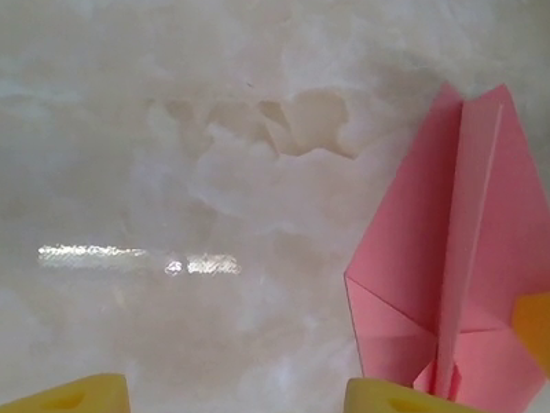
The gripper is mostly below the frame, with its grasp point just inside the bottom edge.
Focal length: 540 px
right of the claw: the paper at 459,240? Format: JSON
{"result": true}
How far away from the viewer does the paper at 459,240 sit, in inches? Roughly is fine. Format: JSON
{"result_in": 9}
